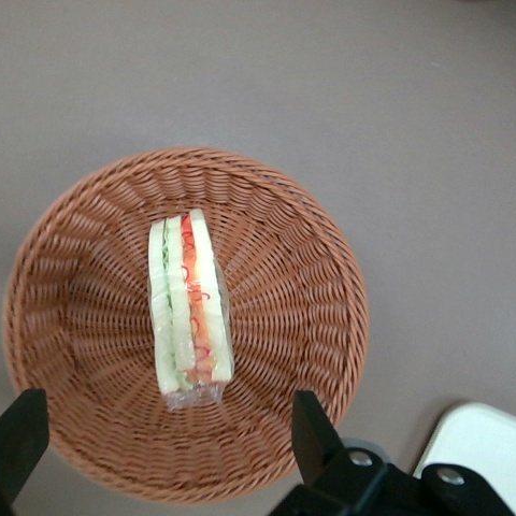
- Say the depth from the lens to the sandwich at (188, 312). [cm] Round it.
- 28 cm
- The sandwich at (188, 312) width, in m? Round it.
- 0.05 m
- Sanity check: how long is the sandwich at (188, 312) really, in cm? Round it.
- 14 cm
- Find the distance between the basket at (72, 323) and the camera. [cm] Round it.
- 37 cm
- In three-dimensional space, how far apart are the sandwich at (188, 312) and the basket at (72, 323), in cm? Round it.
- 14 cm
